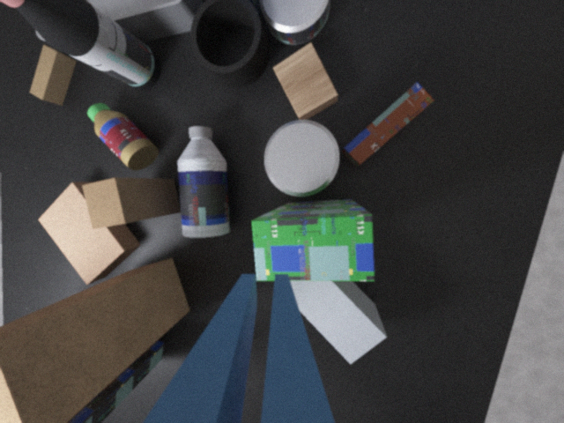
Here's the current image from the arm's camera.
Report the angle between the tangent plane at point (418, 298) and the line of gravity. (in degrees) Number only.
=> 90
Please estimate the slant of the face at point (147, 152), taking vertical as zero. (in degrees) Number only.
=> 0
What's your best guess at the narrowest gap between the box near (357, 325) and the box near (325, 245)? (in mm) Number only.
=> 8
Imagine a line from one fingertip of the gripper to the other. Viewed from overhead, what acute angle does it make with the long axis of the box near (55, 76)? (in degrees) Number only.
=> 61
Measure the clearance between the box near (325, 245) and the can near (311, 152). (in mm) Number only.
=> 13
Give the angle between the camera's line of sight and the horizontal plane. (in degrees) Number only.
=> 77
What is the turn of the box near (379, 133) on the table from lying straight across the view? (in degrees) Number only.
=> 42
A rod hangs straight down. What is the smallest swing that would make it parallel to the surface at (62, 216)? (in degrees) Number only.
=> 90
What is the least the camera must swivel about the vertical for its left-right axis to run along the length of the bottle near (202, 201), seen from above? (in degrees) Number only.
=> 89
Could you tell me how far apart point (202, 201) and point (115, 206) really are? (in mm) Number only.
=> 96
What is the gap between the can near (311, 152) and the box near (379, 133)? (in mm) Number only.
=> 11
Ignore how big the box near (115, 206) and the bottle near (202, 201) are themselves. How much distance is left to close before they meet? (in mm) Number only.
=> 27
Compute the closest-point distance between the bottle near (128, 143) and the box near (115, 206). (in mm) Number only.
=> 21
